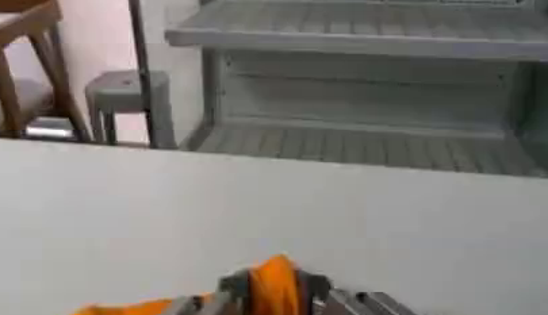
Input: Less than 10 centimeters between the lens and the spot at pixel x=106, y=210? Answer yes or no.
Output: No.
Input: What distance separates the spot at pixel x=248, y=42 from the spot at pixel x=223, y=269 (centimeters)? Leave out the unit.
Output: 83.4
Input: Of the spot at pixel x=527, y=273 and the spot at pixel x=119, y=207, which lies nearer to the camera?
Output: spot at pixel x=527, y=273
Input: Depth estimate for the spot at pixel x=223, y=269, please. In centimeters, please. Leave out the unit.
Output: 23.6
Input: What distance is there between the spot at pixel x=119, y=207 and the spot at pixel x=407, y=42 (centimeters)? Leave out the unit.
Output: 81.1
